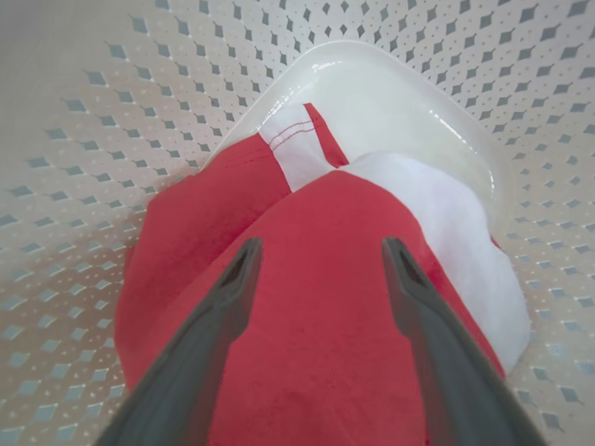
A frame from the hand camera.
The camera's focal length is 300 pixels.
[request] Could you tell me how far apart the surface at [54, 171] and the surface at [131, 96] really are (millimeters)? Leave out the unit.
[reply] 45
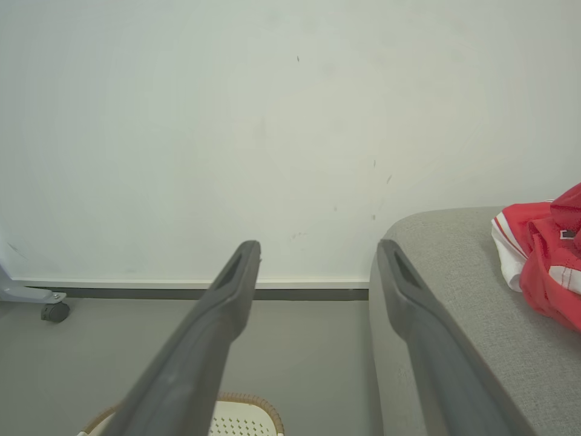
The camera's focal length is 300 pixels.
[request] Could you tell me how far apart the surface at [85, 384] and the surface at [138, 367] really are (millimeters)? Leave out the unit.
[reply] 122
